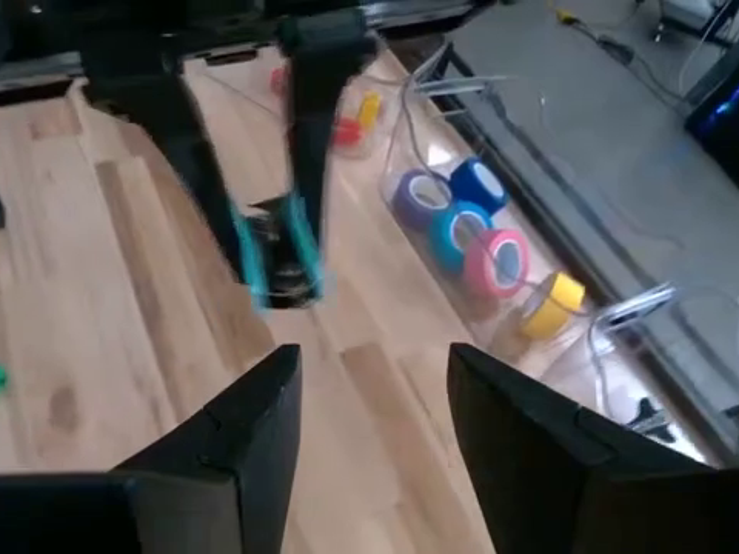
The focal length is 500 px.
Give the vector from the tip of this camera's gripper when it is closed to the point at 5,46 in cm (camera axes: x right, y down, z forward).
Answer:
(-10.3, -8.2, 2.1)

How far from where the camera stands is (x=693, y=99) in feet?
9.25

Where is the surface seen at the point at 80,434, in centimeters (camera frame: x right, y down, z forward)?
(-19.0, 10.4, 31.5)

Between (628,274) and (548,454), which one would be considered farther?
(628,274)

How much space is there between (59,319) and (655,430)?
0.46 metres

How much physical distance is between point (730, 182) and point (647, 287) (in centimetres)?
247.2

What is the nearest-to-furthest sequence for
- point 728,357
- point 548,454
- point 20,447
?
point 548,454
point 20,447
point 728,357

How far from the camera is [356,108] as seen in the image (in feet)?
1.94

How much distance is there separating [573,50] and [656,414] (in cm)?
301.2

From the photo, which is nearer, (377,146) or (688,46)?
(377,146)

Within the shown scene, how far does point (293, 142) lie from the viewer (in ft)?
0.56

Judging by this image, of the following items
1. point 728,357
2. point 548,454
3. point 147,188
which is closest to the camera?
point 548,454

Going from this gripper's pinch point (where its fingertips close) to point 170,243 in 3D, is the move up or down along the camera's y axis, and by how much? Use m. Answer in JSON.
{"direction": "up", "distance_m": 0.047}

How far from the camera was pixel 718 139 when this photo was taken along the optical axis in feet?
8.74

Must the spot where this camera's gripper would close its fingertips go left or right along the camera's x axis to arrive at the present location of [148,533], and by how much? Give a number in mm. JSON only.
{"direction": "left", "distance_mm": 19}

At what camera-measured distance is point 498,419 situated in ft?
0.27

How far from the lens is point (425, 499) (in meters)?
0.36

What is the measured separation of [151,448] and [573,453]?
0.05 meters

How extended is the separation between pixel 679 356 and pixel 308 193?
475mm

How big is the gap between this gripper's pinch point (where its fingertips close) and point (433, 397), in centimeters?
31.3

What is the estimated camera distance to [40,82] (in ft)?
0.50

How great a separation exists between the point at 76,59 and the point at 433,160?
0.47 metres

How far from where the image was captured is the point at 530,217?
0.56 meters

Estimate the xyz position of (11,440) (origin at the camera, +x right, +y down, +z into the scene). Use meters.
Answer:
(-0.228, 0.104, 0.300)

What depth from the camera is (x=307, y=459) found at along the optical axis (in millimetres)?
351

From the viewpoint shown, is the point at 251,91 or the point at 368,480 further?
the point at 251,91

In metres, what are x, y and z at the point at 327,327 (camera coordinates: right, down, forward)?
(-0.036, 0.042, 0.417)
